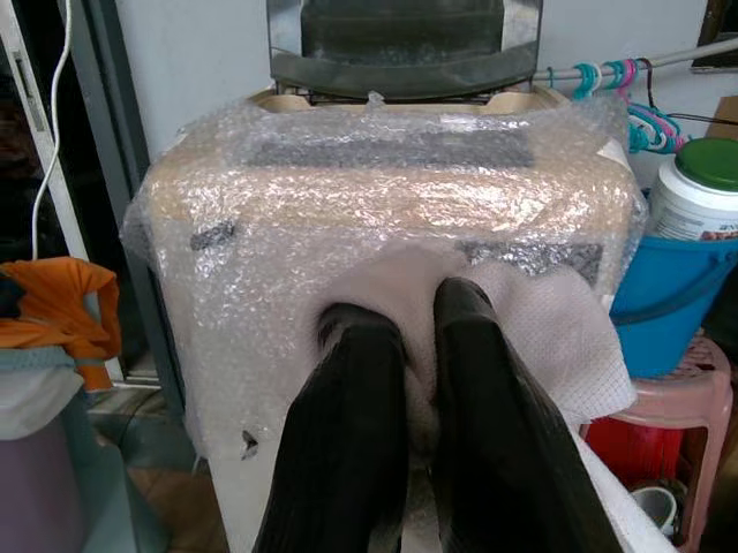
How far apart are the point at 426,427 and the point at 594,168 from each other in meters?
0.431

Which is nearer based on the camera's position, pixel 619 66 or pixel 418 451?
pixel 418 451

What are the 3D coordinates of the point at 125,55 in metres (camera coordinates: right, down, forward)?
(-0.498, -0.436, 0.959)

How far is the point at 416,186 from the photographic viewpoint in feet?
1.443

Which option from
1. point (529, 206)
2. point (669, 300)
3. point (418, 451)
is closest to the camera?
point (418, 451)

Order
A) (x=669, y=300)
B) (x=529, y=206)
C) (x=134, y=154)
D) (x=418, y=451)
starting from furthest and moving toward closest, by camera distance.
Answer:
(x=134, y=154) → (x=669, y=300) → (x=529, y=206) → (x=418, y=451)

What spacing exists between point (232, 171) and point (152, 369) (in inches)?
37.44

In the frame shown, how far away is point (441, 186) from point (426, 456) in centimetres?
38.8

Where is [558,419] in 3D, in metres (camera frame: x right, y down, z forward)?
(0.026, 0.020, 0.063)

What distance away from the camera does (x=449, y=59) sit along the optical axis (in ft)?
2.424

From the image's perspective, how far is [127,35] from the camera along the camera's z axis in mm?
949

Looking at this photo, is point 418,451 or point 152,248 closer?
point 418,451

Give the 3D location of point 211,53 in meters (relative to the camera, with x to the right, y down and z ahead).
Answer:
(-0.316, -0.434, 0.944)

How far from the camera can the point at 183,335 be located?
53.1 cm

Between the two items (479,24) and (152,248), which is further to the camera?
(479,24)

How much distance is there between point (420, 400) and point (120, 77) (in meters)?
1.096

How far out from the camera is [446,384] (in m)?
0.066

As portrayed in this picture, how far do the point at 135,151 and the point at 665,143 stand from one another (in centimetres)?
100.3

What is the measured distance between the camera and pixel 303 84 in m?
0.777

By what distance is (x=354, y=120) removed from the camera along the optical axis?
48.9 centimetres

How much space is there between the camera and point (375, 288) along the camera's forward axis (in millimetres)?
80

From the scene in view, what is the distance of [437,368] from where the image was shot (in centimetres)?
7.0

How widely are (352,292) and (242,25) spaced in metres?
0.991
